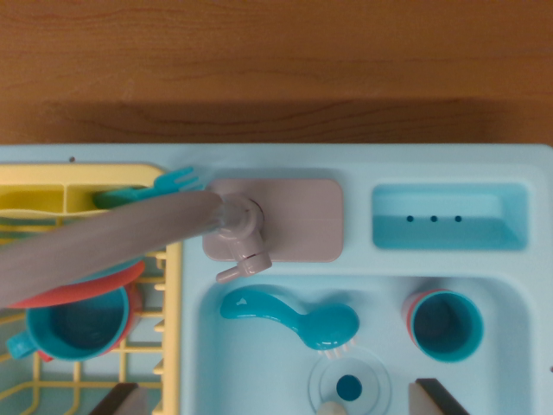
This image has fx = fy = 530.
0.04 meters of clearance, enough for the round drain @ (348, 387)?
yes
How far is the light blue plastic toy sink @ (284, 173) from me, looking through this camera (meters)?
Roughly 0.329 meters.
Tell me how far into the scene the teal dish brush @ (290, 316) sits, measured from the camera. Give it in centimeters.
About 36.8 centimeters.
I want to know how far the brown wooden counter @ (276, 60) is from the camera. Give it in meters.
Looks like 0.436 meters.
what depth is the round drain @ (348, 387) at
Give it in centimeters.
Its depth is about 37.9 centimeters.
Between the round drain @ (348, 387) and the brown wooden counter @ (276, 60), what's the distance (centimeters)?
My estimate is 26.1 centimeters.
